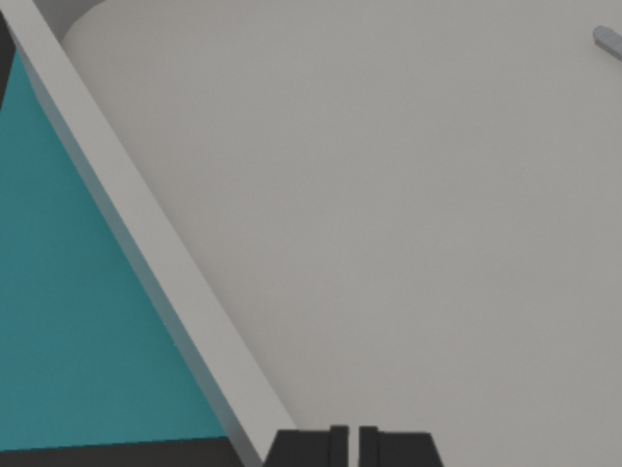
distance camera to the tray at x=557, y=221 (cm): 23.7
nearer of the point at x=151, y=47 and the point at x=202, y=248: point at x=202, y=248
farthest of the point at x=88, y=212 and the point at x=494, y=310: point at x=88, y=212
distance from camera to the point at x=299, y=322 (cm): 22.6
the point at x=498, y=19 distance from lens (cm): 28.5
